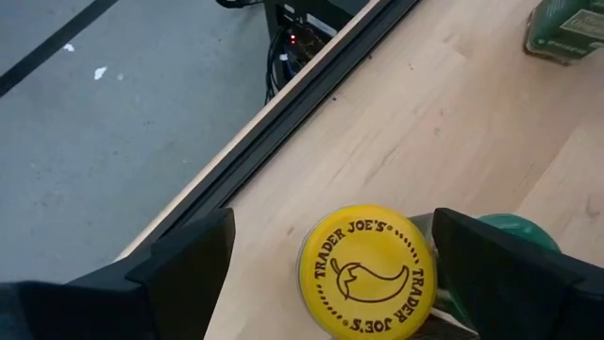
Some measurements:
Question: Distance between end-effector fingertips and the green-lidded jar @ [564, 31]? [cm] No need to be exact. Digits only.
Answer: 24

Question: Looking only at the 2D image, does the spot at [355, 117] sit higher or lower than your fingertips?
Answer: higher

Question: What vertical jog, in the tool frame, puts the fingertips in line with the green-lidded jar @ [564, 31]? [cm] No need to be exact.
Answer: up: 8

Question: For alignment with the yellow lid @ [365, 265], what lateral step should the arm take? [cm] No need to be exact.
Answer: right: 1

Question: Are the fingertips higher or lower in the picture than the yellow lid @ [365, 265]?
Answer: higher

